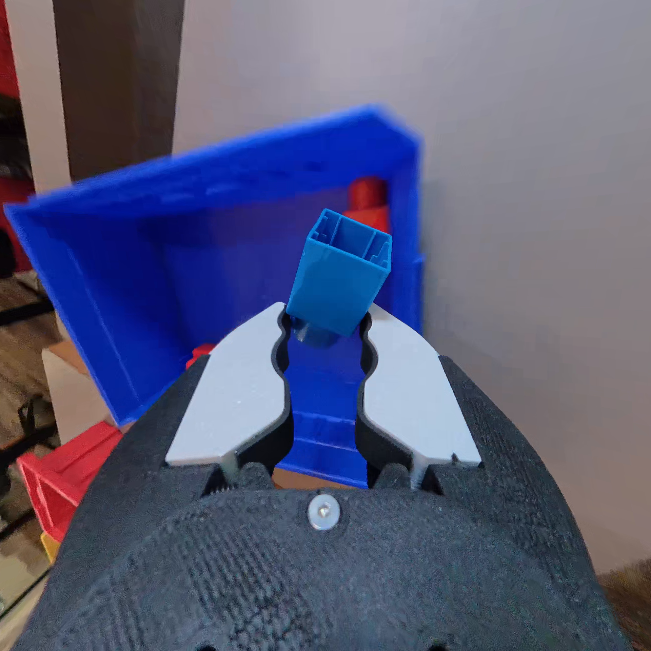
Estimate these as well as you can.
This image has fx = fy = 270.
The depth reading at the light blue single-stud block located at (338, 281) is 4 inches.
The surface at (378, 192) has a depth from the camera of 7 inches.
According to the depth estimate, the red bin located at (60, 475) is 15 inches from the camera.
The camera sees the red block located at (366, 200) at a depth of 7 inches.
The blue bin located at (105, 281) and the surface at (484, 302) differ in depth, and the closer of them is the surface at (484, 302).
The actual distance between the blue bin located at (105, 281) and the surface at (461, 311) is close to 13 inches.
